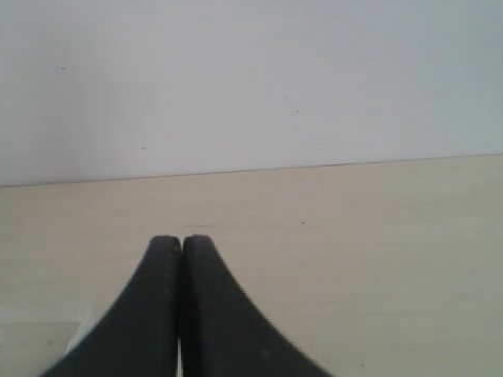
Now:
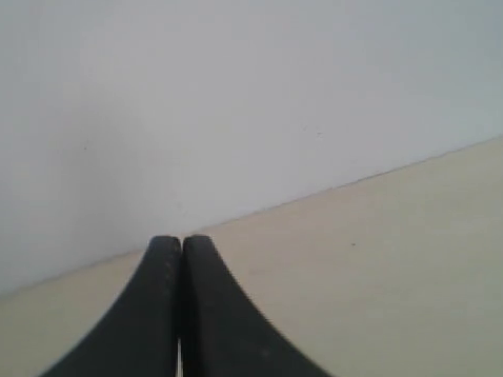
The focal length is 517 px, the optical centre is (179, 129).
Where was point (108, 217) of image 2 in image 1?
[70, 143]
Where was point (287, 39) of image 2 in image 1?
[294, 10]
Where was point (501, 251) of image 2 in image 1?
[441, 260]
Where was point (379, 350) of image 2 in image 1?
[309, 324]
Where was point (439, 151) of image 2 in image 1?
[404, 155]
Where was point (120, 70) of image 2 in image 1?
out of view
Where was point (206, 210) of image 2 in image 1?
[169, 159]
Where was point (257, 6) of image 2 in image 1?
out of view
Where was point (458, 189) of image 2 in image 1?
[413, 195]
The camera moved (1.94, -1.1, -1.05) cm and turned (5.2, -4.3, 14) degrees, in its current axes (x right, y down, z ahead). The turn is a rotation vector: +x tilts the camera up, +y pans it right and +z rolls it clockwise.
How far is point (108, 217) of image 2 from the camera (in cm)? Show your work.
Match in image 1: (70, 143)
Lens distortion: small
With the camera's turn undone = (70, 143) rotated by (-5.2, 4.3, -14) degrees = (121, 211)
Parallax in x = 121 - 108 = 13 px
Pixels from centre = 121 - 179 = -58 px
Depth = (focal length * move right - pixels from centre * move ahead) / parallax = (517 * 1.94 - (-58) * (-1.05)) / 13 = (1002.98 - 60.9) / 13 = 942.08 / 13 = 72.5 cm
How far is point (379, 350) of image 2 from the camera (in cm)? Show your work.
Match in image 1: (309, 324)
Lens distortion: small
With the camera's turn undone = (309, 324) rotated by (-5.2, 4.3, -14) degrees = (409, 340)
Parallax in x = 409 - 379 = 30 px
Pixels from centre = 409 - 179 = 230 px
Depth = (focal length * move right - pixels from centre * move ahead) / parallax = (517 * 1.94 - 230 * (-1.05)) / 30 = (1002.98 - (-241.5)) / 30 = 1244.48 / 30 = 41.5 cm
